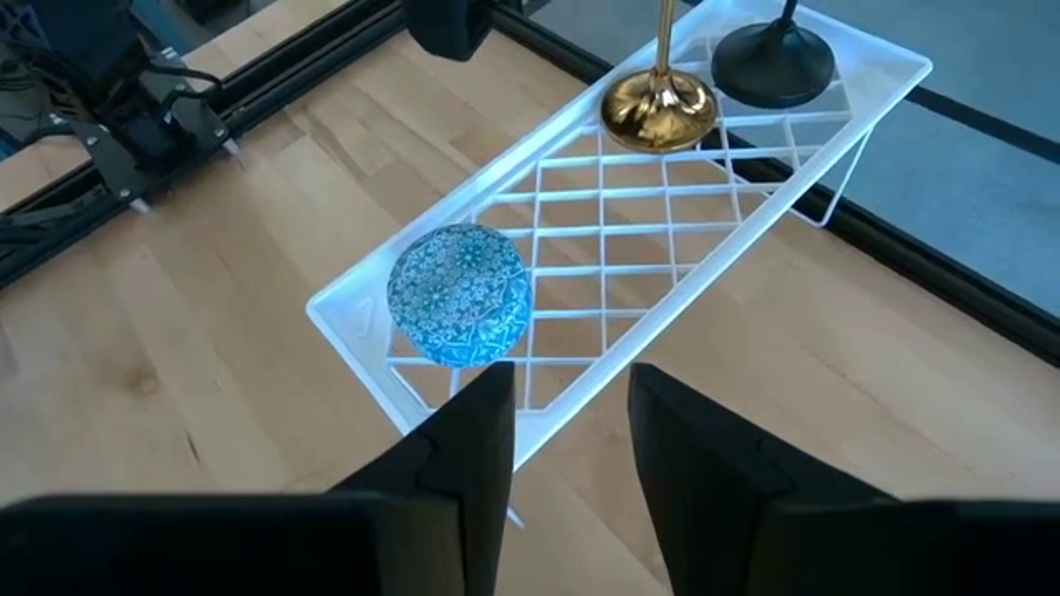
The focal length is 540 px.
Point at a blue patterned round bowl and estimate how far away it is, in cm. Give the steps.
Location: (457, 287)
Edge pixels: (400, 325), (524, 267)
Apparent span = √((524 − 400)² + (325 − 267)²) = 137 px
True span ≈ 5.9 cm
Depth = focal length × true span ÷ apparent span = 540 × 5.9 ÷ 137 = 23.3 cm
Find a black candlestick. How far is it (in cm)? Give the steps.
Location: (774, 60)
Edge pixels: (726, 92), (819, 38)
Apparent span = √((819 − 726)² + (92 − 38)²) = 108 px
True span ≈ 6.1 cm
Depth = focal length × true span ÷ apparent span = 540 × 6.1 ÷ 108 = 30.5 cm
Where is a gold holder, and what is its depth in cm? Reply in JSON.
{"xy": [660, 105], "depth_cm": 30.3}
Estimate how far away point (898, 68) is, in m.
0.309
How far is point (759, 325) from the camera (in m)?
0.400
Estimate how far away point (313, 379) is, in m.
0.426
